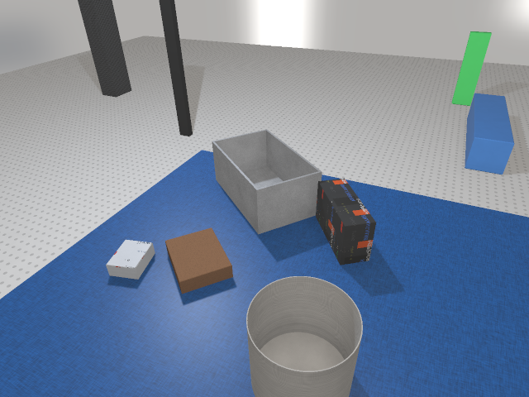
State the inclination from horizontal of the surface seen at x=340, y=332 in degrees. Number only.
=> 90
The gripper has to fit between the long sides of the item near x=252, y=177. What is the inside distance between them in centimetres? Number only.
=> 14
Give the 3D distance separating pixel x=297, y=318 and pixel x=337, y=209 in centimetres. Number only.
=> 22
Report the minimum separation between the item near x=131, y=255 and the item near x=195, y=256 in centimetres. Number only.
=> 2
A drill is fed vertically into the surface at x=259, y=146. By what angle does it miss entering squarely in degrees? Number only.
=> 90
